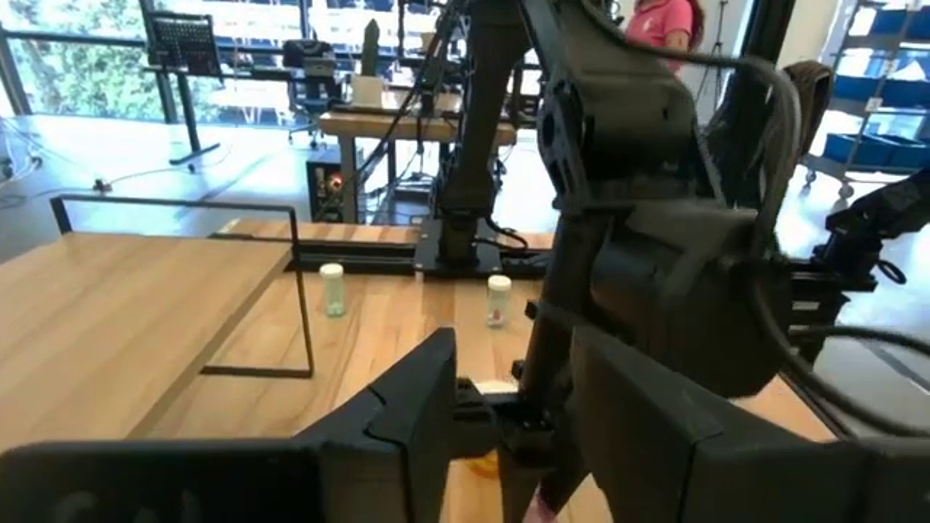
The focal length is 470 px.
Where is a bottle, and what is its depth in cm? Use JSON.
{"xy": [330, 270], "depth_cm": 56.4}
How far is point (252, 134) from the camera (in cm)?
393.5
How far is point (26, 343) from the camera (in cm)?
26.9
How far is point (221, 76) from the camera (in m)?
3.48
